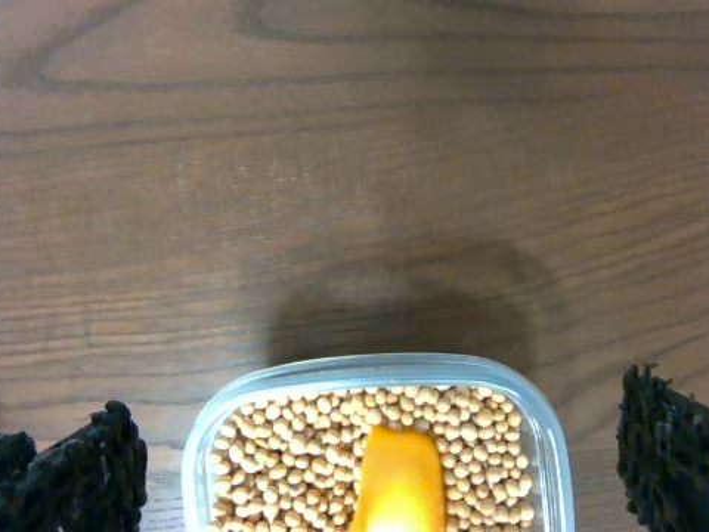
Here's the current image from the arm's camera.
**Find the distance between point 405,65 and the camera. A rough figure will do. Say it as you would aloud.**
twenty-six centimetres

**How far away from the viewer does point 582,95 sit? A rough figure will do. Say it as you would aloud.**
twenty-five centimetres

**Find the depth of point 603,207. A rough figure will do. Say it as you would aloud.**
twenty-six centimetres

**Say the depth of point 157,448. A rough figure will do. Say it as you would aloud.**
twenty-eight centimetres

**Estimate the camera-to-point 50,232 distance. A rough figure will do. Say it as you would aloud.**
twenty-eight centimetres

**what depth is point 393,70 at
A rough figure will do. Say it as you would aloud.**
twenty-six centimetres

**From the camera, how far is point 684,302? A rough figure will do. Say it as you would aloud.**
twenty-five centimetres

